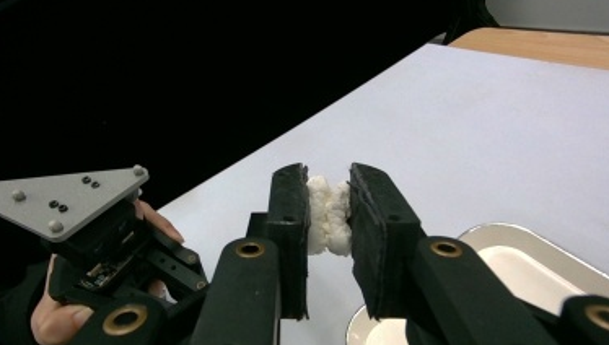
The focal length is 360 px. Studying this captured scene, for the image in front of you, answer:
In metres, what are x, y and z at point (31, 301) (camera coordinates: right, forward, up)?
(-0.186, 0.237, -0.088)

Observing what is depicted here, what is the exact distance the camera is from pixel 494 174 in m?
0.32

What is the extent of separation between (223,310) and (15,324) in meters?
0.28

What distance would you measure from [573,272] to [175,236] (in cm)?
25.7

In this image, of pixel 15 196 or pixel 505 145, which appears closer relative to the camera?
pixel 15 196

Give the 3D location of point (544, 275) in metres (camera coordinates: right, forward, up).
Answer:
(0.156, 0.232, -0.067)

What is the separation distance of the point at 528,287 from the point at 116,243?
262mm

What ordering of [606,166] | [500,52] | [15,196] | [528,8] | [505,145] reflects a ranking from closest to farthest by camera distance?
[15,196] → [606,166] → [505,145] → [500,52] → [528,8]

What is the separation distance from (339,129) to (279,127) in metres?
0.68

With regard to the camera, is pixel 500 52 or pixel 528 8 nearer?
pixel 500 52

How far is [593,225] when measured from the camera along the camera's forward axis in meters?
0.25

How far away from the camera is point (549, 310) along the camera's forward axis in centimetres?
21.6

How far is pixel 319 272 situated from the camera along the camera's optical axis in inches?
12.30

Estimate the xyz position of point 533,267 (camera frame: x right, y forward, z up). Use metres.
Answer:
(0.153, 0.239, -0.064)

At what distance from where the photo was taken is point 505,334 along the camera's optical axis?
4.8 centimetres

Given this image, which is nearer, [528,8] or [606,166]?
[606,166]

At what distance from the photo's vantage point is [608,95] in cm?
33.2

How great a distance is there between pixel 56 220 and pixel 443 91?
1.400 feet

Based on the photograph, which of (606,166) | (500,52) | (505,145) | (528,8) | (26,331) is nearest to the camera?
(26,331)

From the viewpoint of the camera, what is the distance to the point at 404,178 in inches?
14.14

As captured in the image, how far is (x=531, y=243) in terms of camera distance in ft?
0.79

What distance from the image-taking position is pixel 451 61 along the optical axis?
50.1cm

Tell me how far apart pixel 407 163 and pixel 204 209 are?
10.42 inches
